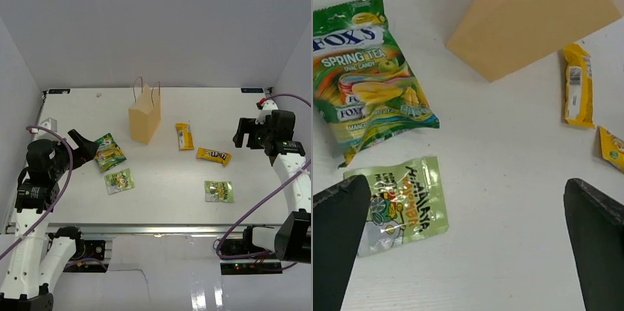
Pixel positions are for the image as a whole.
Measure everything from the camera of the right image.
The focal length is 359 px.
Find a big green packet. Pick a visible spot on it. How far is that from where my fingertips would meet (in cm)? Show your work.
Where the fingertips would meet: pixel (464, 185), depth ≈ 14.9 cm
Big green packet: pixel (352, 77), depth ≈ 35.5 cm
Ahead = object depth - fingertip depth = 35.5 - 14.9 = 20.6 cm
Right of the fingertips ≈ -11.9 cm
Down from the fingertips ≈ -8.4 cm
Distance = √(ahead² + right² + down²) = √(20.6² + (-11.9)² + (-8.4)²) = 25.2 cm
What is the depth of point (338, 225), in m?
0.120
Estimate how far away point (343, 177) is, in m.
0.370
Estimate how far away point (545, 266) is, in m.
0.493
